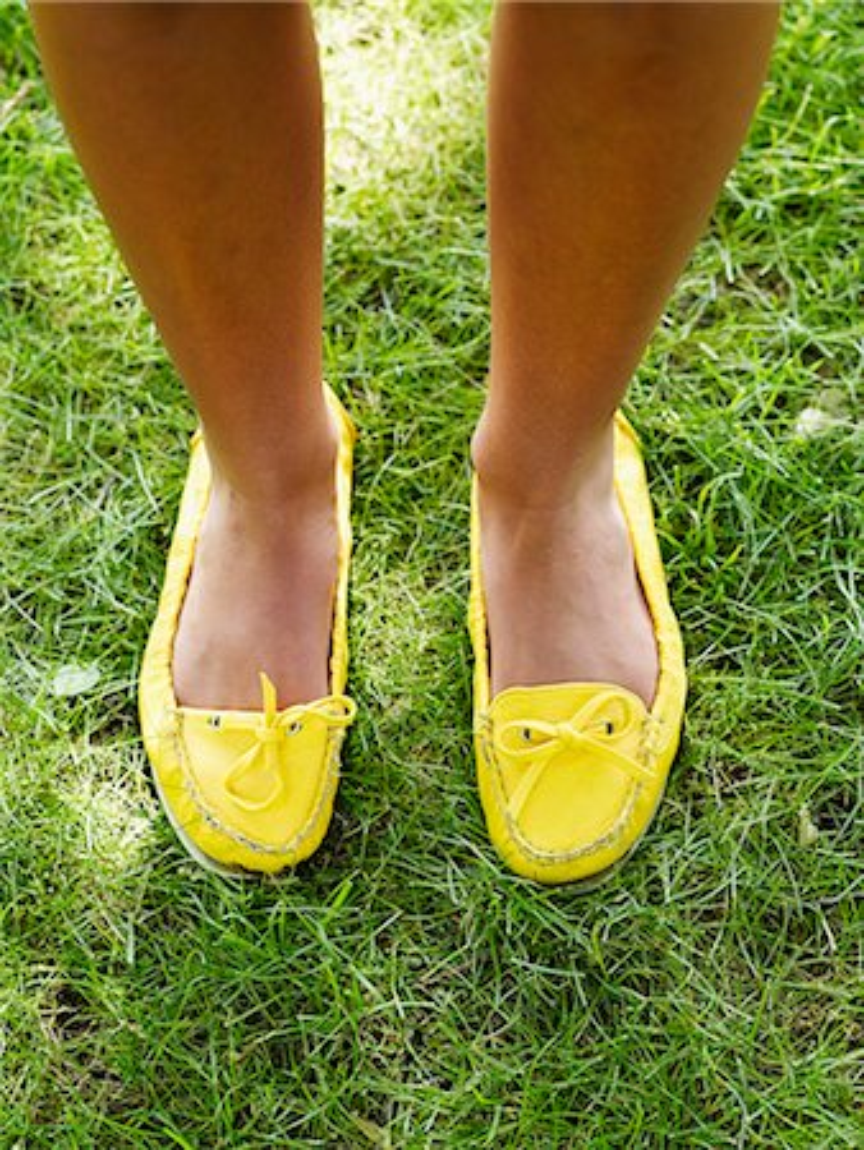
Which sits further from the lens, pixel (167,116) or the yellow loafer at (246,750)?
The yellow loafer at (246,750) is deeper.
Find the depth of the shoe tongue at (561,701).
About 99.1cm.
What's the straight distance from the yellow loafer at (246,750) over to the shoe lace bow at (573,737)?
Roughly 14.3cm in a straight line.
What is the depth value of pixel (75,752)?
Roughly 104.9cm from the viewpoint.
Using depth, how far is pixel (75,752) from the shoe tongue at (561,701)?
About 22.9cm apart.
Give an estimate of the distance between pixel (763,185) and pixel (83,34).
The distance is about 50.3cm.
Check whether the distance from the camera to the shoe lace bow at (573,737) exceeds 40cm. Write 1 for yes and 0 for no.
1
Pixel (83,34) — depth?
The camera is 79.2cm from pixel (83,34).
